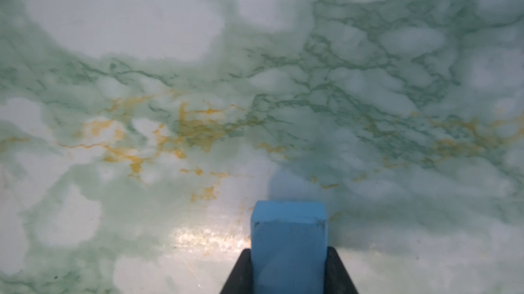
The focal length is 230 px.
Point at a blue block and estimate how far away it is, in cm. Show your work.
Pixel: (288, 224)
Opposite edges: (251, 257), (325, 258)
Size in pixels = √((325 - 251)² + (258 - 257)²) = 74 px
Real size ≈ 2.6 cm
Distance from the camera = focal length × real size / size in pixels = 230 × 2.6 / 74 = 8.1 cm
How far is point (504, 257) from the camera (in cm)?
10.3
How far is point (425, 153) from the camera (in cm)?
9.8
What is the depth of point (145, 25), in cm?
9.7
